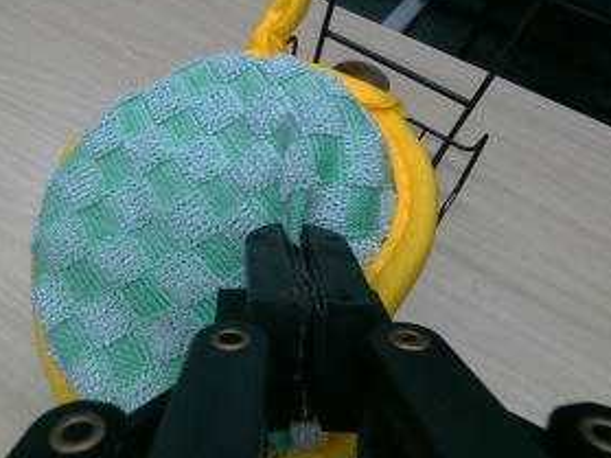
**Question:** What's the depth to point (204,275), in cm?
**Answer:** 11 centimetres.

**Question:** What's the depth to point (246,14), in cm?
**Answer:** 43 centimetres.

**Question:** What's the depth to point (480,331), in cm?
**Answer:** 29 centimetres.

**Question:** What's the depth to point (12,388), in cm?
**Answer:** 22 centimetres.

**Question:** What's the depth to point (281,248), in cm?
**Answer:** 10 centimetres.

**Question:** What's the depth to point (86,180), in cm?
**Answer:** 13 centimetres.

